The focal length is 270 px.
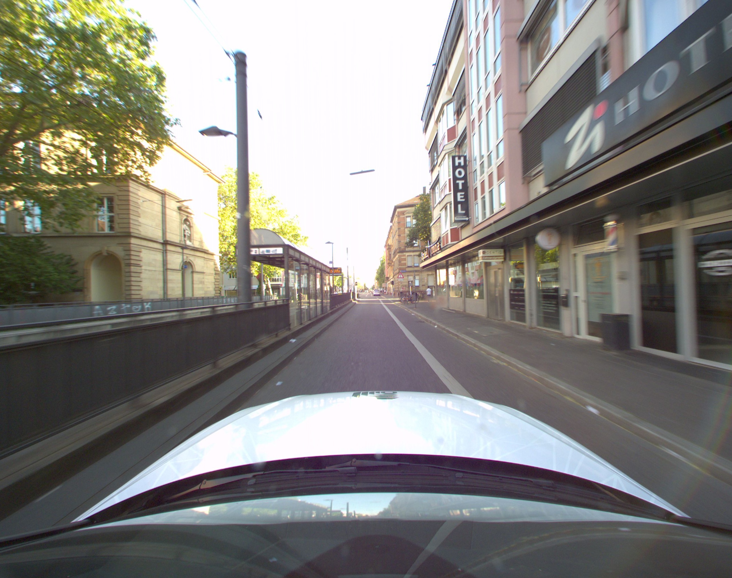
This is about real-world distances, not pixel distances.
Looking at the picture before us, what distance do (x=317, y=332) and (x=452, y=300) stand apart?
11.3m

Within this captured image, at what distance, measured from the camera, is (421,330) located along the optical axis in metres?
10.6

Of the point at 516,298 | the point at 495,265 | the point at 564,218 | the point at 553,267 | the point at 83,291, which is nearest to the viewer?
the point at 564,218

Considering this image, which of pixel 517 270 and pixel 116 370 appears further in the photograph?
pixel 517 270

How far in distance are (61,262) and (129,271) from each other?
473 cm

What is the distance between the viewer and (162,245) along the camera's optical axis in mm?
25023

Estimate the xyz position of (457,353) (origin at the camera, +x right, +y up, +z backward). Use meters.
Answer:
(2.08, -1.59, -6.62)

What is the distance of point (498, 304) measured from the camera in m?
11.0

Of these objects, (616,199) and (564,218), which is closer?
(616,199)

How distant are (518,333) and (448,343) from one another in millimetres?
2346

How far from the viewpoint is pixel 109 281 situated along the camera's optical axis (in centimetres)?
2332

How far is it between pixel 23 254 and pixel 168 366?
87.4 ft

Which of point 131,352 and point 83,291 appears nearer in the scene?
point 131,352

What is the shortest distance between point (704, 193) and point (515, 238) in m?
4.24

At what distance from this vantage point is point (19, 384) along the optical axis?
1.90 metres

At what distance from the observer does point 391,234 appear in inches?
2593

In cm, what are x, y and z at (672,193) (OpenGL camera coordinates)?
(523, 161, -476)

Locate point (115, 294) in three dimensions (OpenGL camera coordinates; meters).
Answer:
(-22.32, -0.60, -23.94)

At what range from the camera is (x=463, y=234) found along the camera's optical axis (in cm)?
1540

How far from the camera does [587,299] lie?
22.4 ft

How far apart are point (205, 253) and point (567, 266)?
1354 inches

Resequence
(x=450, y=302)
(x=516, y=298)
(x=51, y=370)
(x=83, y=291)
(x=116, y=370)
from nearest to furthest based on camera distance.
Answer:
(x=51, y=370)
(x=116, y=370)
(x=516, y=298)
(x=450, y=302)
(x=83, y=291)

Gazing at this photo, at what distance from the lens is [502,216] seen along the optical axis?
9.49 metres
